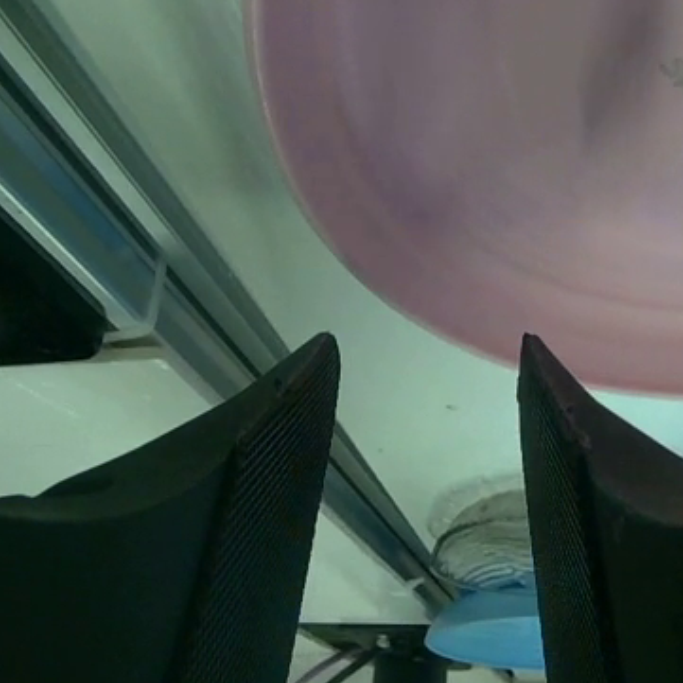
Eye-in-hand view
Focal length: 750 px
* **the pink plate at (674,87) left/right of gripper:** Right
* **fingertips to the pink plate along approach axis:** 0.037 m
